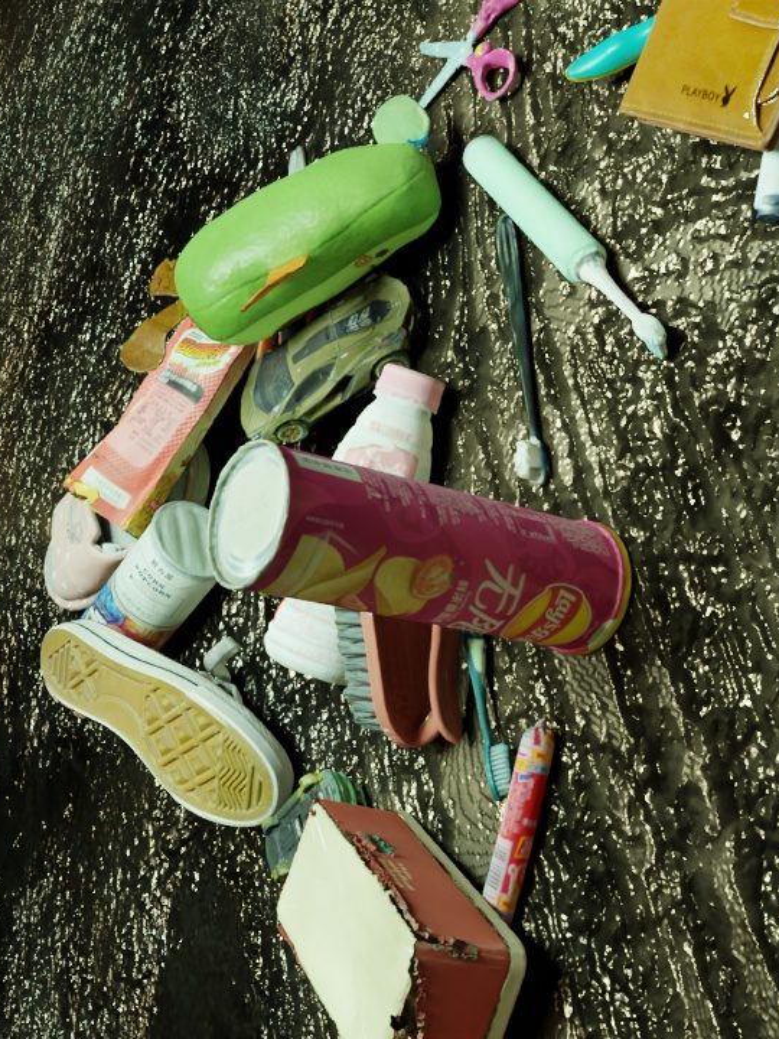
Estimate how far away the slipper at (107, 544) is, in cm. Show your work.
Edge pixels: (46, 591), (206, 449)
Physical size parallel to the image plane ≈ 18.7 cm
Apparent size = √((206 - 46)² + (591 - 449)²) = 214 px
Focal length ≈ 1320 px
Distance = focal length × physical size / apparent size = 1320 × 18.7 / 214 = 115.3 cm
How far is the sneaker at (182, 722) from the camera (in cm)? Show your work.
Edge pixels: (55, 625), (276, 810)
Physical size parallel to the image plane ≈ 20.8 cm
Apparent size = √((276 - 55)² + (810 - 625)²) = 288 px
Distance = focal length × physical size / apparent size = 1320 × 20.8 / 288 = 95.3 cm
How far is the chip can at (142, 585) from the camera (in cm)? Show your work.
Edge pixels: (206, 508), (114, 631)
Physical size parallel to the image plane ≈ 12.3 cm
Apparent size = √((206 - 114)² + (631 - 508)²) = 154 px
Distance = focal length × physical size / apparent size = 1320 × 12.3 / 154 = 105.4 cm
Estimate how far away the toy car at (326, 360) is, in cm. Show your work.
Edge pixels: (241, 427), (411, 299)
Physical size parallel to the image plane ≈ 14.4 cm
Apparent size = √((411 - 241)² + (427 - 299)²) = 213 px
Distance = focal length × physical size / apparent size = 1320 × 14.4 / 213 = 89.2 cm
